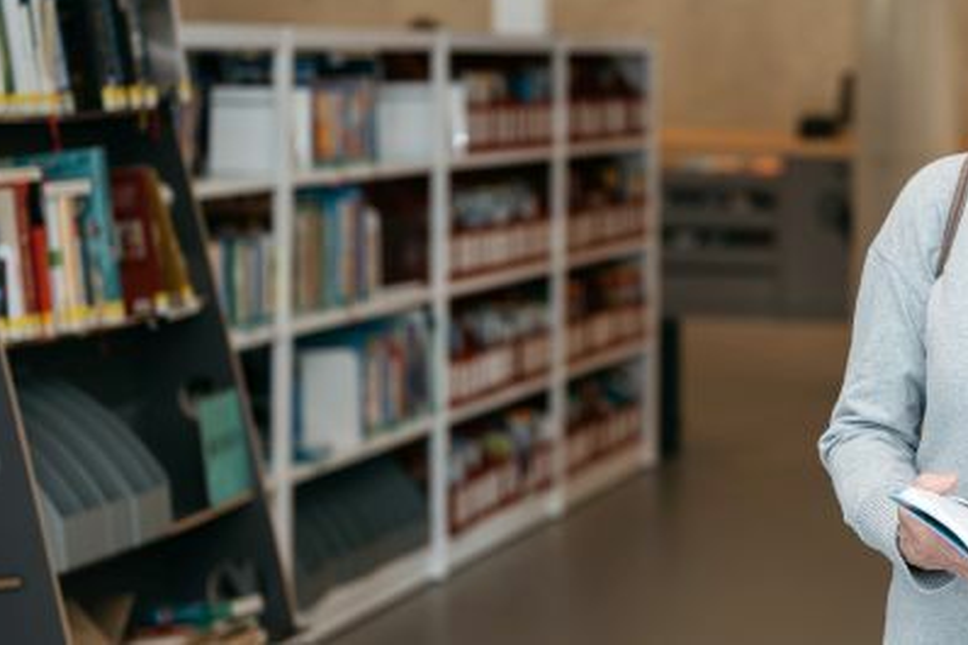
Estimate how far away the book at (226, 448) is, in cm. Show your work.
Endpoints: (217, 391), (232, 501)
Physical size ~ 28.2 cm
Size in the image = sqrt((232 - 217)**2 + (501 - 391)**2) = 111 px
Focal length ~ 2190 px
Distance = focal length * physical size / size in the image = 2190 * 28.2 / 111 = 556.4 cm
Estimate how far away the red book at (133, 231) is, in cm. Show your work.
Endpoints: (131, 167), (149, 314)
Physical size ~ 35.6 cm
Size in the image = sqrt((149 - 131)**2 + (314 - 167)**2) = 148 px
Distance = focal length * physical size / size in the image = 2190 * 35.6 / 148 = 526.8 cm
